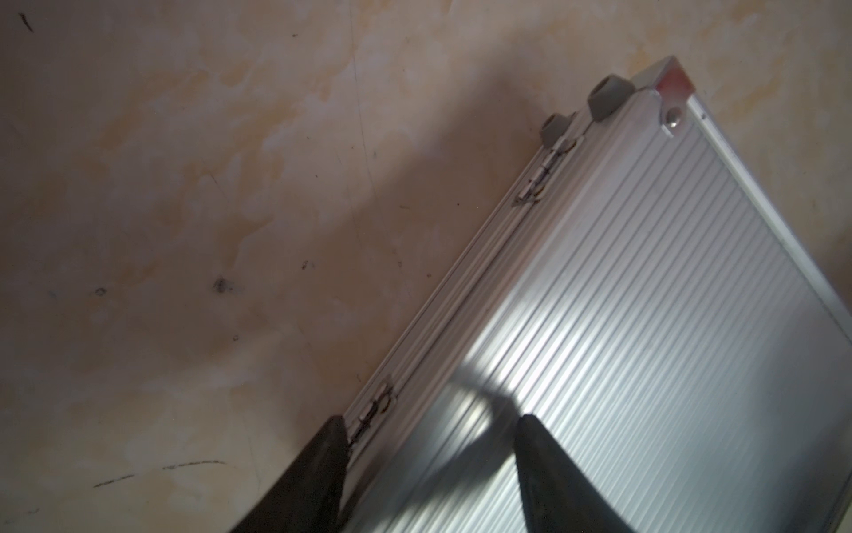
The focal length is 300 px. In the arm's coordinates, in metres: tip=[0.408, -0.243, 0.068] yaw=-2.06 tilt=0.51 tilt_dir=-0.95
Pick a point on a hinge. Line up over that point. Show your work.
Hinge: pixel (376, 408)
Spot straight below the gripper: (426, 432)
Gap right in the picture ≈ -0.014 m
Gap up in the picture ≈ 0.004 m
Picture right, in the arm's axes = (cos(yaw), sin(yaw)) = (cos(-2.06), sin(-2.06)) = (-0.470, -0.883)
Picture up, in the arm's axes = (-sin(yaw), cos(yaw)) = (0.883, -0.470)
Move = gap right * picture right + gap up * picture up = -0.014 * (-0.470, -0.883) + 0.004 * (0.883, -0.470) = (0.010, 0.010) m
New position = tip + move = (0.408, -0.243) + (0.010, 0.010) = (0.418, -0.233) m
Distance to move = sqrt(0.010^2 + 0.010^2) = 0.014 m
Lined up already (within 0.02 m)? 0.014 < 0.02, so yes
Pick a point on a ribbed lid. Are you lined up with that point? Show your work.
Ribbed lid: pixel (645, 300)
Spot straight below the gripper: (426, 432)
Gap right in the picture ≈ 0.076 m
Gap up in the picture ≈ 0.039 m
Picture right, in the arm's axes = (cos(yaw), sin(yaw)) = (cos(-2.06), sin(-2.06)) = (-0.470, -0.883)
Picture up, in the arm's axes = (-sin(yaw), cos(yaw)) = (0.883, -0.470)
Move = gap right * picture right + gap up * picture up = 0.076 * (-0.470, -0.883) + 0.039 * (0.883, -0.470) = (-0.001, -0.085) m
New position = tip + move = (0.408, -0.243) + (-0.001, -0.085) = (0.407, -0.328) m
Distance to move = sqrt((-0.001)^2 + (-0.085)^2) = 0.085 m
Lined up (within 0.02 m)? 0.085 >= 0.02, so no
